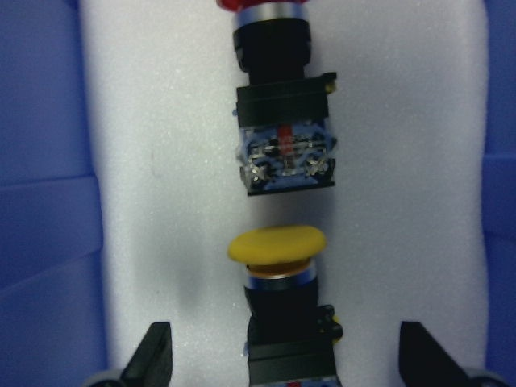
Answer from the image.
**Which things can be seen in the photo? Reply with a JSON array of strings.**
["push-button switch with red cap", "push-button switch with yellow cap", "white lining", "blue container", "black gripper fingers"]

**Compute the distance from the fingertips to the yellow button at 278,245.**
The yellow button at 278,245 is located 4.1 centimeters from the end effector's fingertips.

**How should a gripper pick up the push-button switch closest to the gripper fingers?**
Grip it gently around its black body, without pressing on the wide cap.

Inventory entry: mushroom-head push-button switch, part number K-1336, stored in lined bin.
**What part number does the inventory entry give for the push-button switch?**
K-1336

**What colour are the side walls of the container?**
Blue

